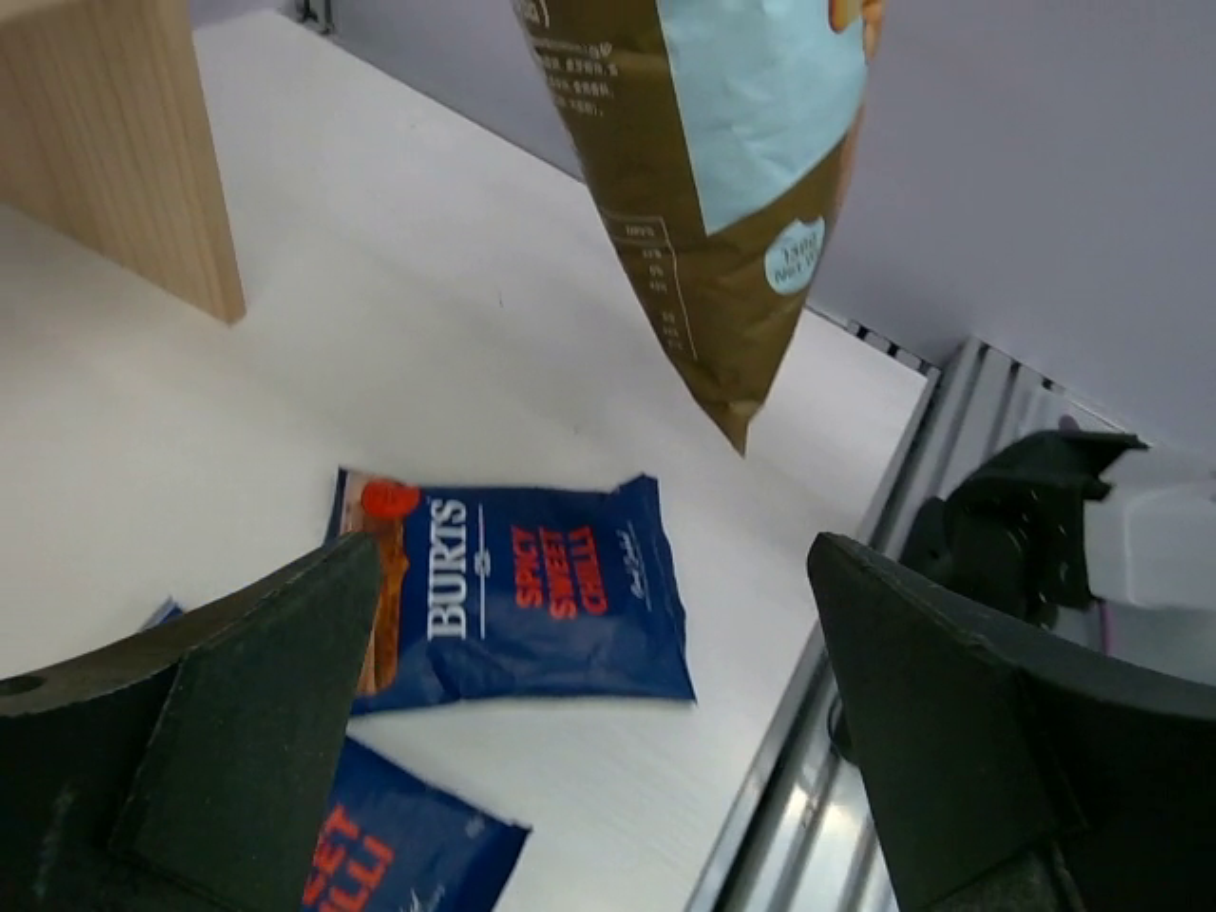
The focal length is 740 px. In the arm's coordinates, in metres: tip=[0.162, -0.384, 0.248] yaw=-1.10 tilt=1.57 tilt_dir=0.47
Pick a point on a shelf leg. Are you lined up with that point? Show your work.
Shelf leg: at (116, 152)
Going straight down, the gripper lands at: (491, 832)
Gap right in the image: about -0.247 m
Gap up in the image: about 0.301 m
Image right, in the arm's axes = (cos(yaw), sin(yaw)) = (cos(-1.10), sin(-1.10)) = (0.454, -0.891)
Image up, in the arm's axes = (-sin(yaw), cos(yaw)) = (0.891, 0.454)
Move = gap right * image right + gap up * image up = -0.247 * (0.454, -0.891) + 0.301 * (0.891, 0.454) = (0.156, 0.357) m
Goal = tip + move = (0.162, -0.384) + (0.156, 0.357) = (0.318, -0.027) m
Length of the move = sqrt(0.156^2 + 0.357^2) = 0.390 m
Lined up (within 0.02 m)? 0.390 >= 0.02, so no
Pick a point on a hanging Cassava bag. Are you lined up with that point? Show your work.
Hanging Cassava bag: at (732, 171)
Going straight down, the gripper lands at: (491, 832)
Gap right in the image: about 0.030 m
Gap up in the image: about 0.117 m
Image right, in the arm's axes = (cos(yaw), sin(yaw)) = (cos(-1.10), sin(-1.10)) = (0.454, -0.891)
Image up, in the arm's axes = (-sin(yaw), cos(yaw)) = (0.891, 0.454)
Move = gap right * image right + gap up * image up = 0.030 * (0.454, -0.891) + 0.117 * (0.891, 0.454) = (0.118, 0.026) m
Goal = tip + move = (0.162, -0.384) + (0.118, 0.026) = (0.280, -0.358) m
Length of the move = sqrt(0.118^2 + 0.026^2) = 0.121 m
Lined up (within 0.02 m)? 0.121 >= 0.02, so no
